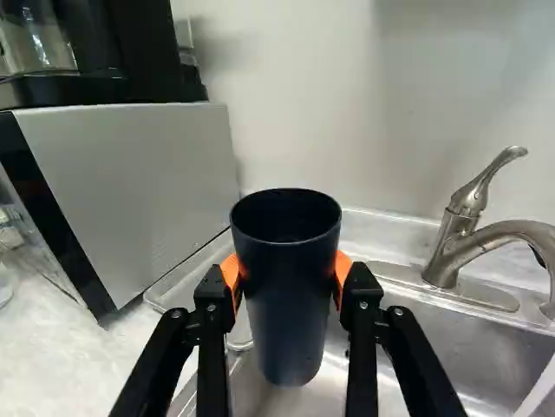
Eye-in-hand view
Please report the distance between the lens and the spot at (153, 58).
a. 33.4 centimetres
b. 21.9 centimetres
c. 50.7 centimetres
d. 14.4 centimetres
a
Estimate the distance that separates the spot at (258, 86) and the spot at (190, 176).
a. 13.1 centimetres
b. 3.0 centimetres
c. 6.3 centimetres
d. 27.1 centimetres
d
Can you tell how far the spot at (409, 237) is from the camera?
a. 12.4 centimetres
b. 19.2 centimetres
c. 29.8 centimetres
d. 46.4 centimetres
d
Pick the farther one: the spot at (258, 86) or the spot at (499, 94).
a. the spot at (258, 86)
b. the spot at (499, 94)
a
